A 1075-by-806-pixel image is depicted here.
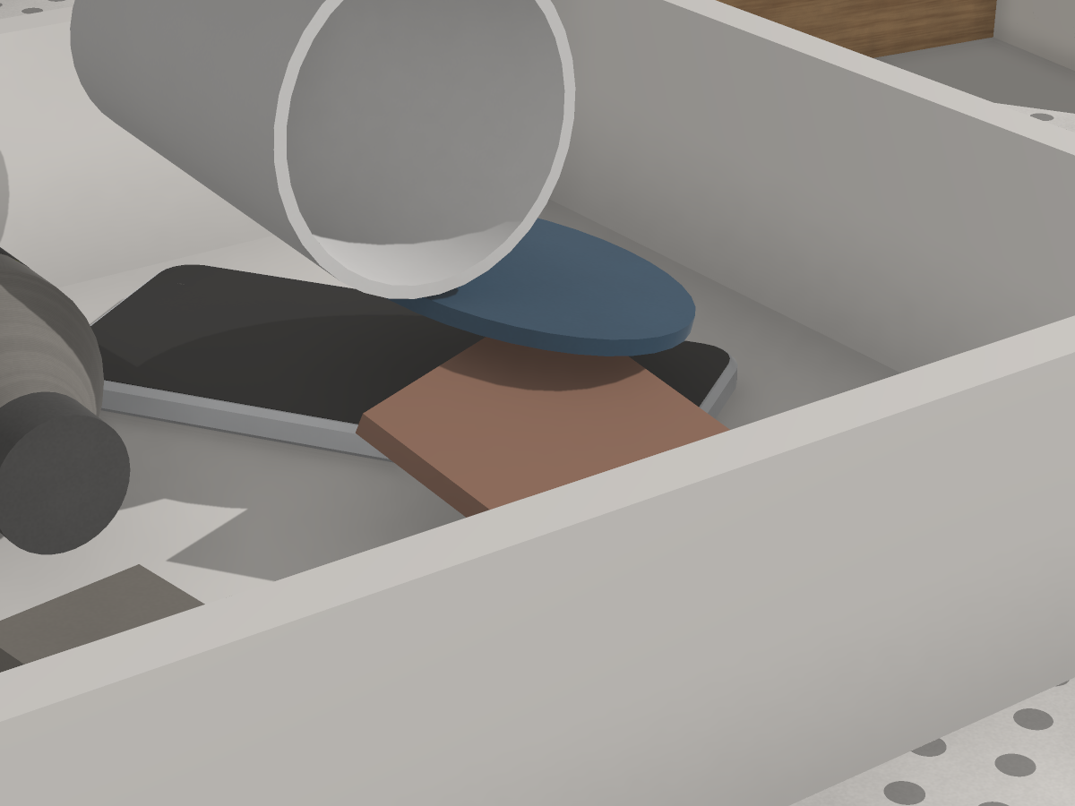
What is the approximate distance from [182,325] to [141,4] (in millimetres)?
92

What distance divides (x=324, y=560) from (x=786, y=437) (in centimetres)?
14.0

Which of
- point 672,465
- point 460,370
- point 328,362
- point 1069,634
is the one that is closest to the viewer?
point 672,465

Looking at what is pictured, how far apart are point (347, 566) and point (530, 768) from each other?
0.175ft

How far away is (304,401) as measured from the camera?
1.900 ft

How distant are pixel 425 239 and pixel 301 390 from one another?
5.5 cm

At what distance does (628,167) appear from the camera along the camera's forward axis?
0.689 metres

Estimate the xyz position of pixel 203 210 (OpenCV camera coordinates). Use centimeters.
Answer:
(-9.2, -5.3, 67.7)

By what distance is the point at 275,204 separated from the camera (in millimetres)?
511

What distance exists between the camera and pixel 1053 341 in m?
0.461

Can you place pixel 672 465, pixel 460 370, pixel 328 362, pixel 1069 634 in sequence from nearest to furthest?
pixel 672 465
pixel 1069 634
pixel 460 370
pixel 328 362

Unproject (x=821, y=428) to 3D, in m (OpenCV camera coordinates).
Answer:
(0.049, 0.004, 0.426)

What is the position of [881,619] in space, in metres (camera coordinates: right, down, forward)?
(0.063, 0.040, 0.451)

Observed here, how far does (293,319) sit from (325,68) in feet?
0.212

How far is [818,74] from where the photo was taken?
24.25 inches

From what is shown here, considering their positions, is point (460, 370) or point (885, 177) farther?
point (885, 177)

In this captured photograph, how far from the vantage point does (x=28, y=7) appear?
0.899 metres

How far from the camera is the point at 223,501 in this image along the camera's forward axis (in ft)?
1.807

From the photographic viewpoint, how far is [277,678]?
0.367m

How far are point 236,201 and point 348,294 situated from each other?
0.326ft

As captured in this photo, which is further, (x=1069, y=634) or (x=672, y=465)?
(x=1069, y=634)

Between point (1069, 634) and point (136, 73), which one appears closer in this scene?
point (1069, 634)

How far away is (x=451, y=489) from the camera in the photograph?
1.679ft
